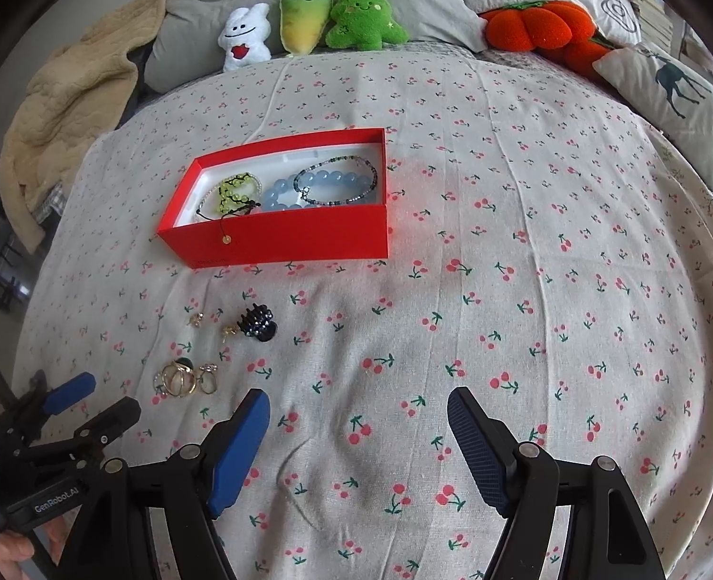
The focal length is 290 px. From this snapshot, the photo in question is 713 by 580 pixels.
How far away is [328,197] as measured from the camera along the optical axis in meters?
0.203

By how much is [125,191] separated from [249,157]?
0.900 feet

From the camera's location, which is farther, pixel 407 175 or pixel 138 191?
pixel 138 191

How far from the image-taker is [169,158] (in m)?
0.331

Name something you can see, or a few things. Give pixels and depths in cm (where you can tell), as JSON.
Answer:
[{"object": "green bracelet", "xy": [232, 193]}, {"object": "beige blanket", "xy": [63, 105]}, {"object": "red box", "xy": [282, 237], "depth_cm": 19.8}, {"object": "dark bead string", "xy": [338, 181]}, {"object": "blue bead bracelet", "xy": [286, 195]}, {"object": "deer pillow", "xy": [676, 95]}]

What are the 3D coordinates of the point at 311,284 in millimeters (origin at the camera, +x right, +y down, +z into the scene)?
(-32, -4, 205)

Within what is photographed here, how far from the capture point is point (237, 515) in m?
0.125

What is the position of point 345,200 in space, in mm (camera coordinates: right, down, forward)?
(-7, -58, 183)

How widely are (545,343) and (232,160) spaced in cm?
29.4

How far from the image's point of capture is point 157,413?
166 millimetres

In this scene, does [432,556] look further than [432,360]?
No

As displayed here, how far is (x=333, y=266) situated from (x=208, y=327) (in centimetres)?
10.7

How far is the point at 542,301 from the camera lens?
0.177 metres

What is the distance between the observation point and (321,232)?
0.630 ft

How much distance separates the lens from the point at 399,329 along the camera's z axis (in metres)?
0.180

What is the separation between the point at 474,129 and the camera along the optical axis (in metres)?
0.292

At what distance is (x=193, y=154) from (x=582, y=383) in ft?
1.554

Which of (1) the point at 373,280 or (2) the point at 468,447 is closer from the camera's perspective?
(2) the point at 468,447
